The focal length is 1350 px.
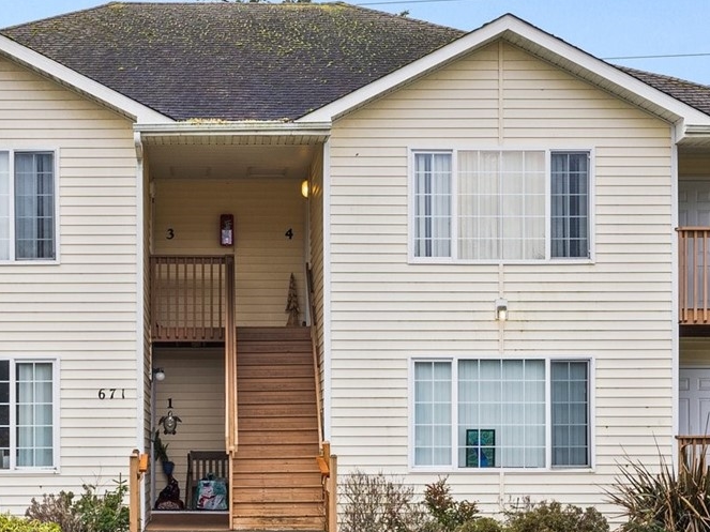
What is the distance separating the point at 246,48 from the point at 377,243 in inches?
213

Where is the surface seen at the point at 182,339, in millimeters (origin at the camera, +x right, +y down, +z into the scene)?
(-2566, 1097, 19977)

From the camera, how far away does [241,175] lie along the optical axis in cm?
2128

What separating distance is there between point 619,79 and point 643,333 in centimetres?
337

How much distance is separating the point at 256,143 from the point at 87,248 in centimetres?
276

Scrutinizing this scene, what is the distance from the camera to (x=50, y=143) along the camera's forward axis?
58.8 ft

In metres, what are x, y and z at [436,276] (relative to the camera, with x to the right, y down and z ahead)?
(1.08, 0.15, 18.29)

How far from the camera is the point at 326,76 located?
20.3 m

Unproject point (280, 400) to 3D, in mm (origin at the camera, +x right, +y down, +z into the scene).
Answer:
(-1071, 1925, 19224)

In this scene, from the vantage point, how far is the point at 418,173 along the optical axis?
726 inches

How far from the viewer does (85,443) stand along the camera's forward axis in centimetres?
1752

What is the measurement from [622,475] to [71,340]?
7.50m

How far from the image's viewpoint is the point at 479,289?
18337 mm

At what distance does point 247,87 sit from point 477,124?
3459 mm

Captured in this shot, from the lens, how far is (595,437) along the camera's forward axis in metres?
18.2

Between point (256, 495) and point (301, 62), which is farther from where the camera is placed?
point (301, 62)

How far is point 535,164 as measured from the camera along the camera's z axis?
18.6 m

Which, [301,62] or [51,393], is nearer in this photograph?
[51,393]

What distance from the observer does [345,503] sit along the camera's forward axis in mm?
17588

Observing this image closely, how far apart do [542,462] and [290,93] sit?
624 cm

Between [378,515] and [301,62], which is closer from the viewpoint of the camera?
[378,515]
